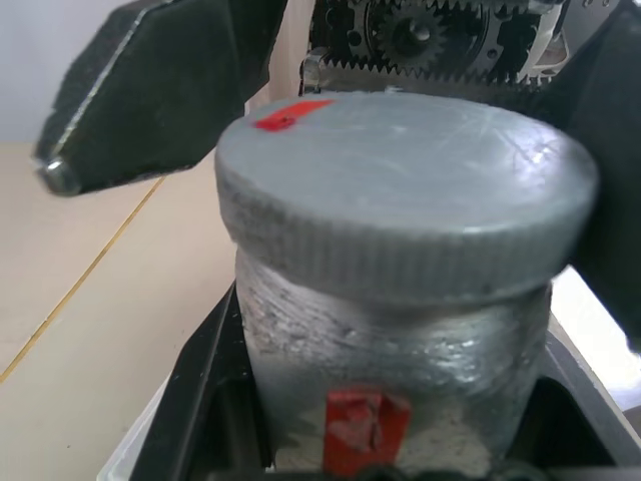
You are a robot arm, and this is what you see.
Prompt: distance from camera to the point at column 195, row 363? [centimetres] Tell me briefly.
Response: About 6.2cm from the camera.

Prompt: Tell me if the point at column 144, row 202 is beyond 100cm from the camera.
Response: No.

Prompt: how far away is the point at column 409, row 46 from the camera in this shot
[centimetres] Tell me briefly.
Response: About 8.8cm from the camera.

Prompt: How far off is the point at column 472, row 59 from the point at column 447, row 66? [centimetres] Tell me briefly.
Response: Estimated: 0.5cm.

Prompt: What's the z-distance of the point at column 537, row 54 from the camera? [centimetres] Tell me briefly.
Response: Roughly 8.0cm from the viewpoint.

